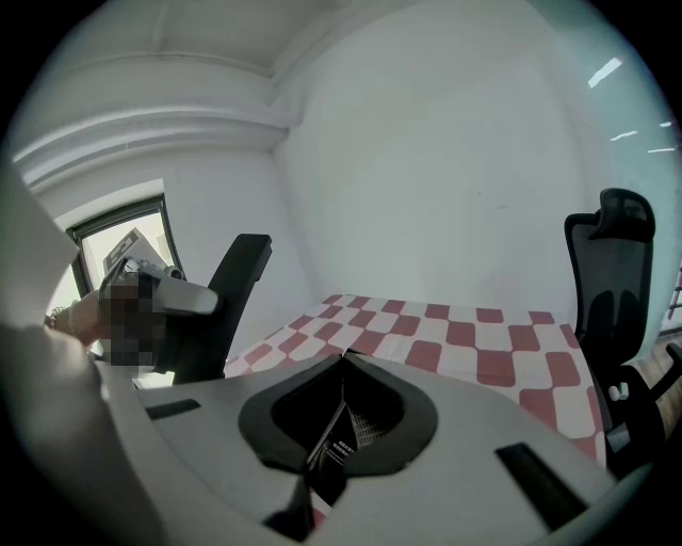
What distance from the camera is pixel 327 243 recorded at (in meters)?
1.379

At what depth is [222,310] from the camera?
0.396 ft

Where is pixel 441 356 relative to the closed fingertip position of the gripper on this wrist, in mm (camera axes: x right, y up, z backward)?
(205, -115, -168)

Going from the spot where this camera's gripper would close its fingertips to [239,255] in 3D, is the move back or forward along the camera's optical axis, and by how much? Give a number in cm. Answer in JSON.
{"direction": "forward", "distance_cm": 4.5}

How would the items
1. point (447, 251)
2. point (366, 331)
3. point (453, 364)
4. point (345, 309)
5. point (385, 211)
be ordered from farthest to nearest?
1. point (385, 211)
2. point (447, 251)
3. point (345, 309)
4. point (366, 331)
5. point (453, 364)

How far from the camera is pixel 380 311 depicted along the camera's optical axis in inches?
19.65

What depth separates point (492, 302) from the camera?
0.760m

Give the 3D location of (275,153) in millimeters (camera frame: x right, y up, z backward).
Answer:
(-687, 1217, -1334)

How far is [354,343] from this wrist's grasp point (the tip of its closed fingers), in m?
0.308

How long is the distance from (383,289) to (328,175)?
0.970 m

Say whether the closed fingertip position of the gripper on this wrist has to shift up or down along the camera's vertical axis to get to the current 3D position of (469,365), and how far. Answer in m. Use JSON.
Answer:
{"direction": "down", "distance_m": 0.118}

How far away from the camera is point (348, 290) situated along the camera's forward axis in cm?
143.4

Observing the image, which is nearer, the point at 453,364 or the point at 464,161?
the point at 453,364

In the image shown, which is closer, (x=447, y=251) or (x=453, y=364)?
(x=453, y=364)

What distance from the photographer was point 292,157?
4.066 feet

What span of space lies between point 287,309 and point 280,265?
462 millimetres

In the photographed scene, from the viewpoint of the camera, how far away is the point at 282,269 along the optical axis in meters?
1.555

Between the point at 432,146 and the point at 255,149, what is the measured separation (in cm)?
155.7

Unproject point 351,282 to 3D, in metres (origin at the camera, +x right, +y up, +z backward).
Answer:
(0.066, -0.074, -1.381)

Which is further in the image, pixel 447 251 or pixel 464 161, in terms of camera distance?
pixel 447 251

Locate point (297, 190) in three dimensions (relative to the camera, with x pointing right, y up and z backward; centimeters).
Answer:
(-41.8, 76.2, -135.1)

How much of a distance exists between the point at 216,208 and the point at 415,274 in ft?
5.251

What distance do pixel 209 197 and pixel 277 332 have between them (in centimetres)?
126.7

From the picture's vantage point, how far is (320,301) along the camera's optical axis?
1.756m

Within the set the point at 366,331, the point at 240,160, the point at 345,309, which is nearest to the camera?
the point at 366,331

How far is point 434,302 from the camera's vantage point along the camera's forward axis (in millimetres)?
1001

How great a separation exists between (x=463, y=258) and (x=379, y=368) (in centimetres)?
99.6
